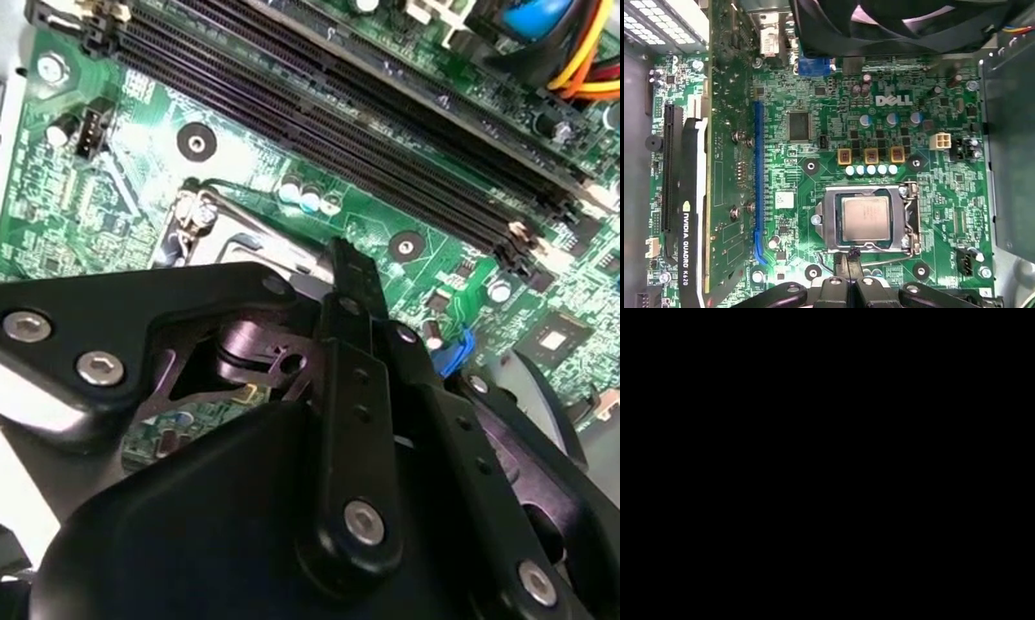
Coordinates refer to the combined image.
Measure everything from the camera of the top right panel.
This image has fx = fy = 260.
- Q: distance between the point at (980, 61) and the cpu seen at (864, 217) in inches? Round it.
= 6
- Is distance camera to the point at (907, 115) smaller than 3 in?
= no
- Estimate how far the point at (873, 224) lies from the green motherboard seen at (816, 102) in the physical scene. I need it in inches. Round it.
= 4
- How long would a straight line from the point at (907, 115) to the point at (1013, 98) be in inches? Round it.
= 3
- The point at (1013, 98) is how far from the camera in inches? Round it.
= 6
